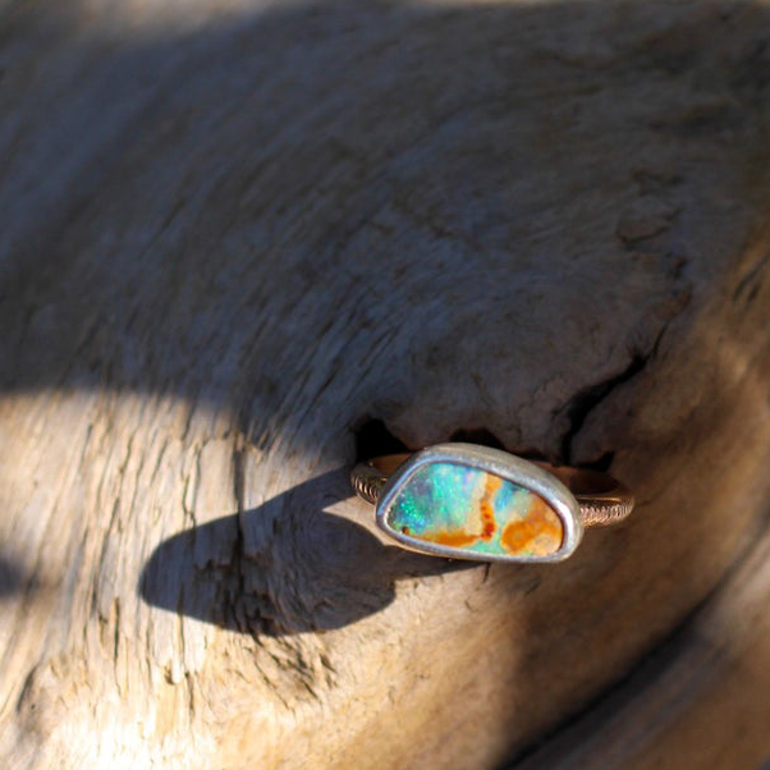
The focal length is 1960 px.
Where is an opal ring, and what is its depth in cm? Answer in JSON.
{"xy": [486, 502], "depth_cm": 14.1}
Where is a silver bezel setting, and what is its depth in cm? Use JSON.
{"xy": [500, 472], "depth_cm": 14.1}
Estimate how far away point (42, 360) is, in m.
0.168
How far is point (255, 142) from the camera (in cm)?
17.0
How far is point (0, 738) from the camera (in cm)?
15.6
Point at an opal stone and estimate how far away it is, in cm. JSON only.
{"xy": [472, 512], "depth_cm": 14.1}
